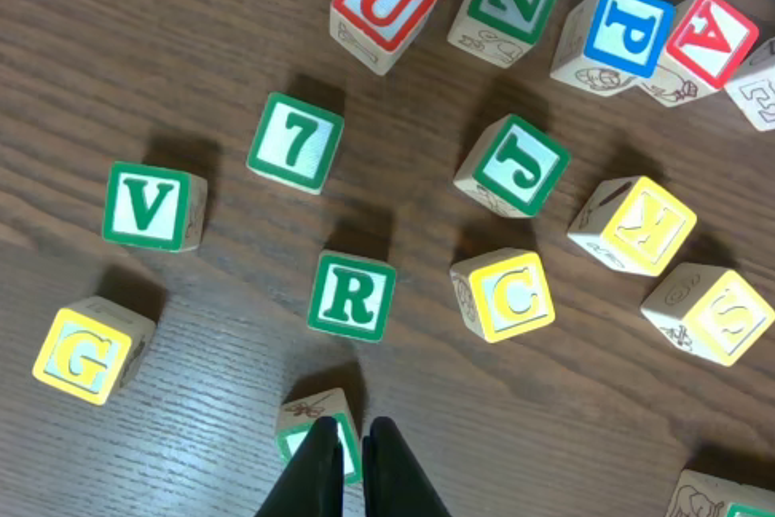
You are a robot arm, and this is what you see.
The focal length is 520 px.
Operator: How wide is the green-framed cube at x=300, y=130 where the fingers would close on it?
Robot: 3.0 centimetres.
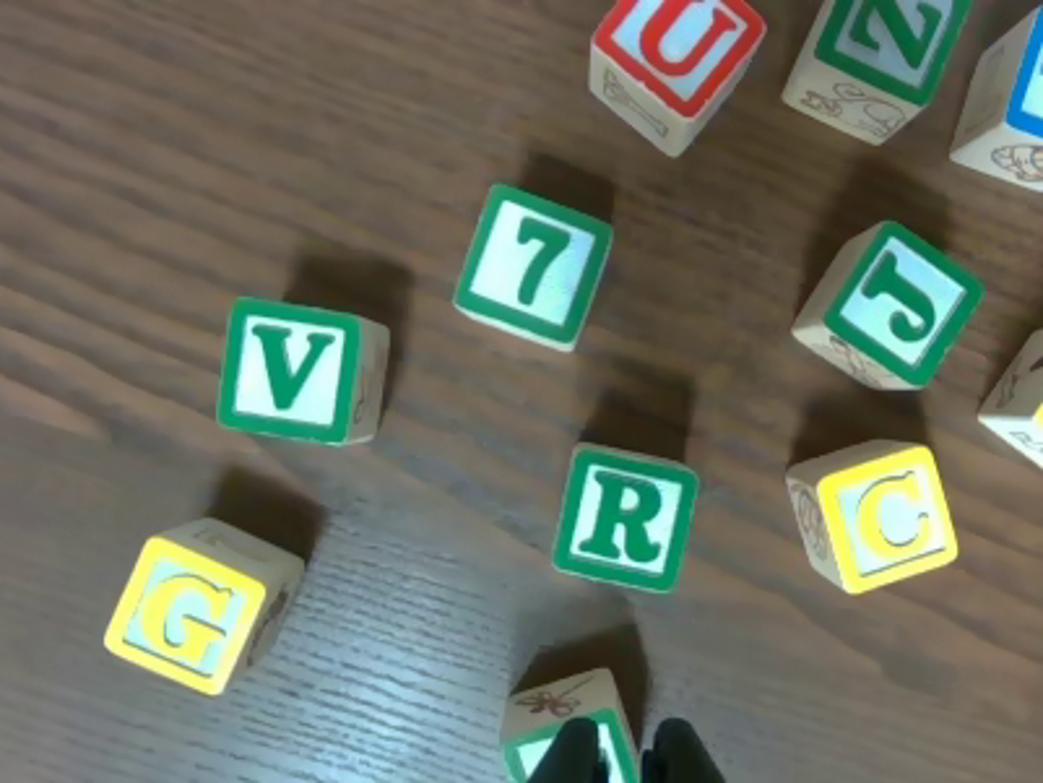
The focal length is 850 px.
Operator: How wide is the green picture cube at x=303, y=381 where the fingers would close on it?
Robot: 3.5 centimetres.
